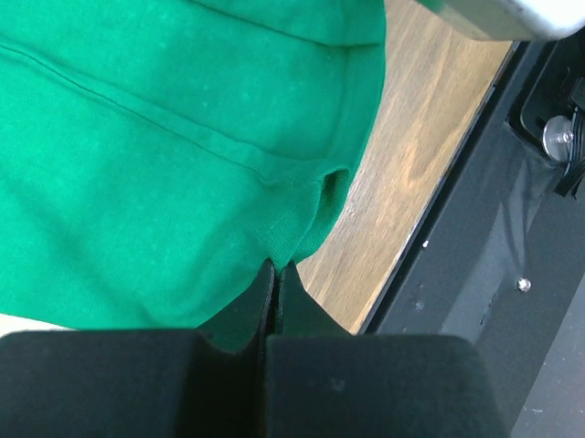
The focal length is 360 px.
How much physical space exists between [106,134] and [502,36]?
0.527 feet

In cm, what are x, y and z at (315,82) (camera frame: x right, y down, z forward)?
(1.1, -7.5, 19.0)

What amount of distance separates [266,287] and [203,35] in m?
0.135

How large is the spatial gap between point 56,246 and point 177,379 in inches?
6.34

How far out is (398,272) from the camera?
21.0 centimetres

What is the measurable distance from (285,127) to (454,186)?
111 millimetres

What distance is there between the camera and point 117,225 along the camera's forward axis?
0.167 metres

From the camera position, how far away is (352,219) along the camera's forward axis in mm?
200

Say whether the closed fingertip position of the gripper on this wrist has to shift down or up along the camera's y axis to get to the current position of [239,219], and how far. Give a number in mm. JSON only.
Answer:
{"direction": "up", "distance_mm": 21}

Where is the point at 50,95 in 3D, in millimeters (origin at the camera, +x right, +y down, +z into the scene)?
(-110, -58, 160)

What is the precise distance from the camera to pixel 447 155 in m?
0.217

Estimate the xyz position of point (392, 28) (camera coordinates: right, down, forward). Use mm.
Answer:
(56, -112, 203)

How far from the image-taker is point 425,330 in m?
0.216

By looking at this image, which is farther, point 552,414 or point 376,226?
point 552,414

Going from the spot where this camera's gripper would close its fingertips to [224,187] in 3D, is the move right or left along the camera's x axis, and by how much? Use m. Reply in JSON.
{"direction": "left", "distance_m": 0.029}

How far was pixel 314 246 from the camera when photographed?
0.152m

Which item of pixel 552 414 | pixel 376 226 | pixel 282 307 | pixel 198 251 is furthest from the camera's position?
pixel 552 414

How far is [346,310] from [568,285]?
0.542 feet

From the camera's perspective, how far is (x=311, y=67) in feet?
0.619

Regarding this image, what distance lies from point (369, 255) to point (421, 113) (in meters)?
0.090

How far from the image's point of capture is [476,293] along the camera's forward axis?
225 mm

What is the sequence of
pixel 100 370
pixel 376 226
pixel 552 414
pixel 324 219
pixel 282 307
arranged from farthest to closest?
1. pixel 552 414
2. pixel 376 226
3. pixel 324 219
4. pixel 282 307
5. pixel 100 370

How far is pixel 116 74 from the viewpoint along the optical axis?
167mm

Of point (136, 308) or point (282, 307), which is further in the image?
point (136, 308)

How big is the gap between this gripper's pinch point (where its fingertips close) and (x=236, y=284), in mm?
29

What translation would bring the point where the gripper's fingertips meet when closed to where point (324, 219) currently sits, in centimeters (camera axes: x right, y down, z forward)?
(1.9, -2.0, 0.5)

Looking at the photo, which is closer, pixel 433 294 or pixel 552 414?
pixel 433 294
